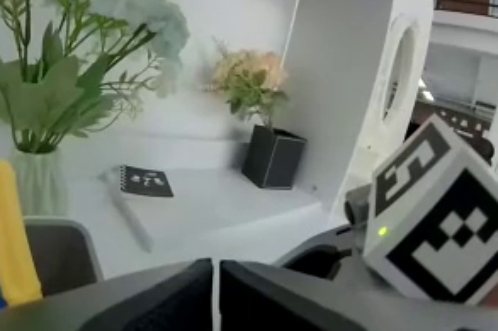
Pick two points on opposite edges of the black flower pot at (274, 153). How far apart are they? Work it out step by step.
Actual size ~ 11.6 cm
Edges: (247, 151), (297, 166)
Apparent size = sqrt((297 - 247)**2 + (166 - 151)**2) = 52 px
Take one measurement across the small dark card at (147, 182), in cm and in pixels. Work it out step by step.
Actual size ~ 7.6 cm
Edges: (121, 179), (168, 185)
Apparent size = sqrt((168 - 121)**2 + (185 - 179)**2) = 47 px
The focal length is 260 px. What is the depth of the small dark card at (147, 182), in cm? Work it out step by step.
Distance from the camera = focal length * actual size / apparent size = 260 * 7.6 / 47 = 42.0 cm
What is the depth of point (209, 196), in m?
0.425
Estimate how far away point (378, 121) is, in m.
1.224
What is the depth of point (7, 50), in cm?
28.9
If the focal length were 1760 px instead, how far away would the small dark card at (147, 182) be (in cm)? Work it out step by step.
Distance from the camera = focal length * actual size / apparent size = 1760 * 7.6 / 47 = 284.6 cm
